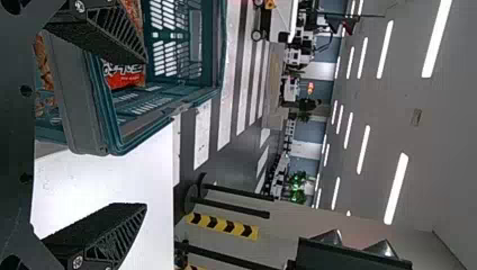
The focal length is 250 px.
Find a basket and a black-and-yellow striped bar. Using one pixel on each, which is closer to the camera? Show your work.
Basket: pixel (109, 119), depth ~ 20.6 cm
Black-and-yellow striped bar: pixel (224, 226), depth ~ 255.4 cm
Comparison: 20.6 < 255.4
Closer: basket
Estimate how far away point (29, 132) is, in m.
0.117
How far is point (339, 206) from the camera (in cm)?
765.0
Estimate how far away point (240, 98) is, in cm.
408.2
